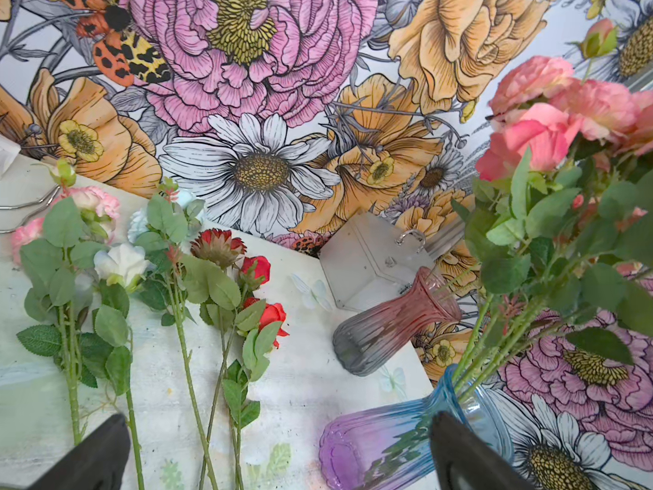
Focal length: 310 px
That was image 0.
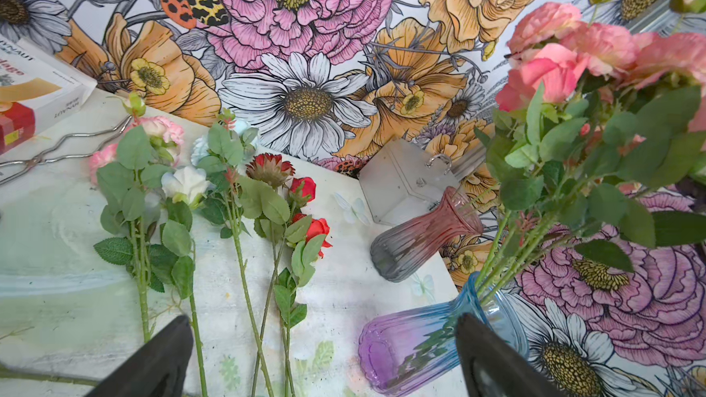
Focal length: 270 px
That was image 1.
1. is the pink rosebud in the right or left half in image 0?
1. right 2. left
2. left
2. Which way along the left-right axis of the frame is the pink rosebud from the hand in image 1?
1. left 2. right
1. left
